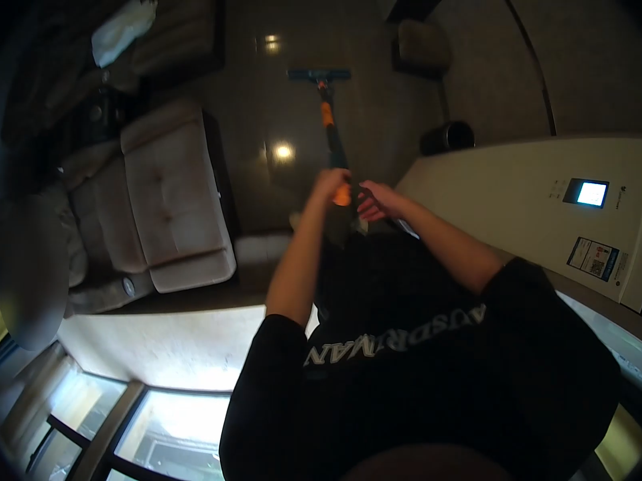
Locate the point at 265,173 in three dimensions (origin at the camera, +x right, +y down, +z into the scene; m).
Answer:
(-0.332, -0.402, 1.428)

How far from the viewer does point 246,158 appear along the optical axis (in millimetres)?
1368

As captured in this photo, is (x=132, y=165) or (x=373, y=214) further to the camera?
(x=132, y=165)

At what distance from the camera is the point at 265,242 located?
120.0cm

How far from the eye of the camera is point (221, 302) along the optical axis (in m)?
1.19

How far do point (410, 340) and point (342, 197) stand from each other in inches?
13.50

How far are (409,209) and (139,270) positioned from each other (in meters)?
1.25

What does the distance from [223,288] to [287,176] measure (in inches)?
31.38

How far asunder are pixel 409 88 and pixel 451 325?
151.1 centimetres

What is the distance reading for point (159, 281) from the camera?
1.04m

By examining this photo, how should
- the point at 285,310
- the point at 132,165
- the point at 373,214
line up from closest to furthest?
the point at 285,310 → the point at 373,214 → the point at 132,165

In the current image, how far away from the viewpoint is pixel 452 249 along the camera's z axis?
0.37 metres

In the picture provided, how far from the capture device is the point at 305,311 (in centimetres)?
43.1

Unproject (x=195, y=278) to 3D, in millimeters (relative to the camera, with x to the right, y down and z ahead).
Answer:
(-596, 179, 1055)

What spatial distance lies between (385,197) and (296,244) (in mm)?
217

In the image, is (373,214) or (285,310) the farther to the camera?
(373,214)

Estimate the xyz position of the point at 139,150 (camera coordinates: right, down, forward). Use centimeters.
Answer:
(-88.0, -43.8, 90.3)

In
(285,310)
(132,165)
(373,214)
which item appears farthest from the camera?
(132,165)

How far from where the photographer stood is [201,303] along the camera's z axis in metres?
1.13

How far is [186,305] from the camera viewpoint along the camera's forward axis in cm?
109.5

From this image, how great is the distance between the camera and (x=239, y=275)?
120.0cm

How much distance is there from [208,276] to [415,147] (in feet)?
4.48
